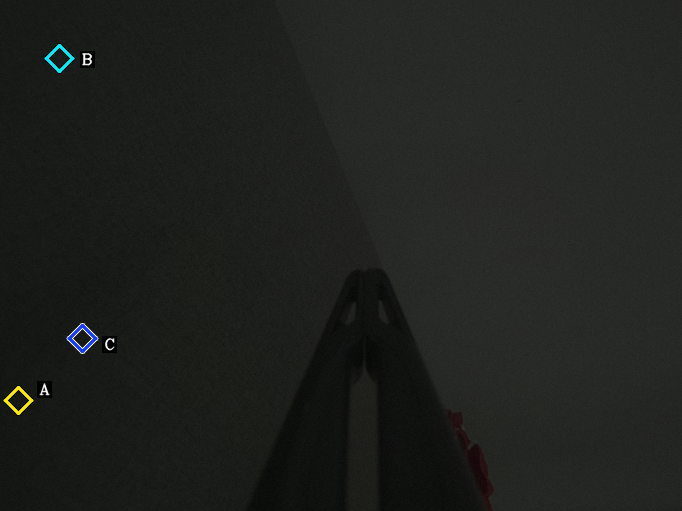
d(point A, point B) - 14.7 centimeters
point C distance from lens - 14.2 centimeters
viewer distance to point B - 15.9 centimeters
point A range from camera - 11.9 centimeters
